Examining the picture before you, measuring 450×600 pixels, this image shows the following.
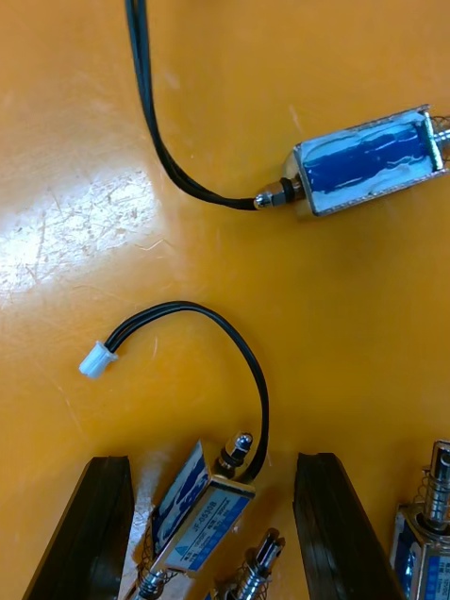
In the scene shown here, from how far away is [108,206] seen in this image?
9.0cm

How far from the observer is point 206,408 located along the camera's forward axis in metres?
0.100

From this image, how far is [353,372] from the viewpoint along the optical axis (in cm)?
10.0

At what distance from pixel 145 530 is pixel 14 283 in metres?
0.077

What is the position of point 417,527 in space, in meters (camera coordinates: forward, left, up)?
(0.101, -0.052, -0.061)

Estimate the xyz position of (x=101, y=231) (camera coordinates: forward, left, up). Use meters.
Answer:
(0.091, 0.031, 0.017)

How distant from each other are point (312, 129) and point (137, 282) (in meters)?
0.057

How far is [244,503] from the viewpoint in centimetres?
8.9

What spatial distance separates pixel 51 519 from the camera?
10.4cm

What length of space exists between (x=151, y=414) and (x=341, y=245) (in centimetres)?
6.7

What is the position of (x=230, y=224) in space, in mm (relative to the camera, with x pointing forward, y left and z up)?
(92, -1, 19)

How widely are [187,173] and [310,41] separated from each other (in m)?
0.042

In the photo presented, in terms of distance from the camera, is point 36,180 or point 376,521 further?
point 376,521

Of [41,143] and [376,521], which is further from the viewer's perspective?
[376,521]

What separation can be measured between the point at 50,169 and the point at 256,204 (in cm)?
5.1

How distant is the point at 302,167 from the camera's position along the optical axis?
7.7 cm

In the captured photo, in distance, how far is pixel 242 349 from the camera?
96 millimetres

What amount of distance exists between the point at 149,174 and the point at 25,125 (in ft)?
0.104

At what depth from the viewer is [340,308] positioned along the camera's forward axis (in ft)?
0.318

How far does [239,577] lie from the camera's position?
0.348ft
